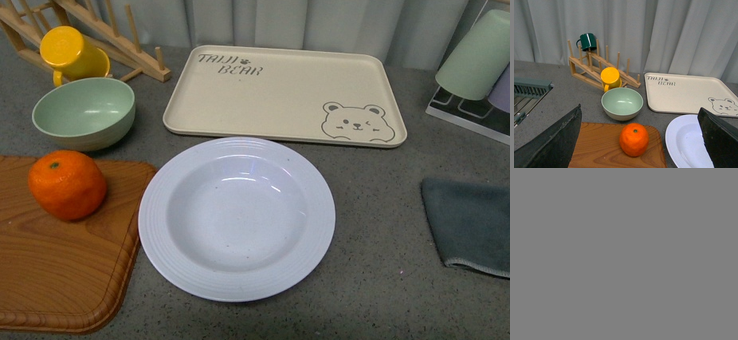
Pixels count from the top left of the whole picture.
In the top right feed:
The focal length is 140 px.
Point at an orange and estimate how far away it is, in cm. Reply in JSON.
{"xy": [633, 139], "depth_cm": 32.1}
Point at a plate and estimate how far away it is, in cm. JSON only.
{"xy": [685, 143], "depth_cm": 39.6}
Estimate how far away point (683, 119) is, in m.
0.445
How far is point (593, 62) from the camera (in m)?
0.733
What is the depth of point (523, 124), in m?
0.433
